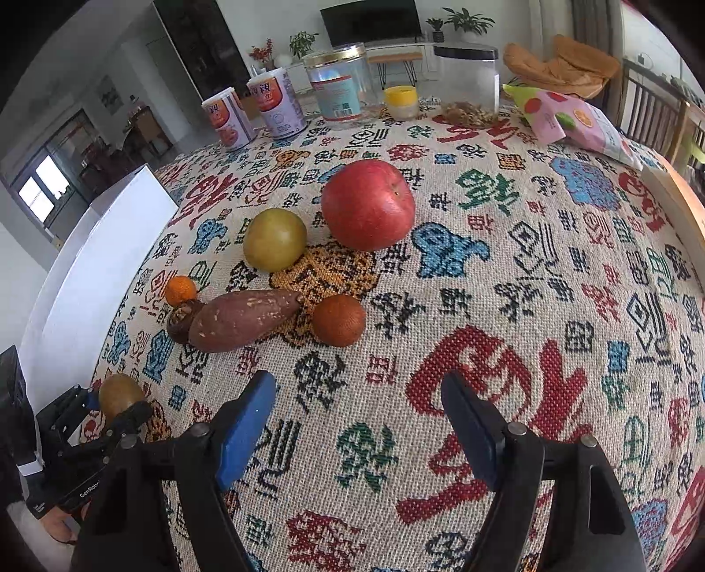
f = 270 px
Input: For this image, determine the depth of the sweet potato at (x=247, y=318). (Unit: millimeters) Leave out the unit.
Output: 166
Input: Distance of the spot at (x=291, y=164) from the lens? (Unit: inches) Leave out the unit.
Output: 12.4
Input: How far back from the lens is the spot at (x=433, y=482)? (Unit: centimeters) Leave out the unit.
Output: 11.8
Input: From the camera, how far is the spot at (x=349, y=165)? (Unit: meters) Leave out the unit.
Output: 0.165
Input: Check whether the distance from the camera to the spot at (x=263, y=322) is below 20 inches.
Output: Yep.
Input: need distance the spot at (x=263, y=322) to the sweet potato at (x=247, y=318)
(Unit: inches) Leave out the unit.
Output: 0.4
